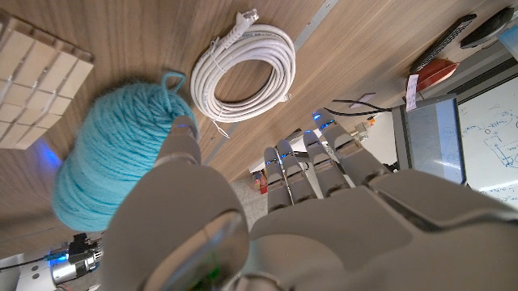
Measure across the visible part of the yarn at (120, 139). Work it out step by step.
Physical size ≈ 23.6 cm
Opposite edges: (58, 216), (176, 73)
Size in the image = sqrt((176 - 58)^2 + (216 - 73)^2) = 185 px
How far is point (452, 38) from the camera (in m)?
0.489
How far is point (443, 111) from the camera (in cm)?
65.2
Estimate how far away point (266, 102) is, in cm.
29.8
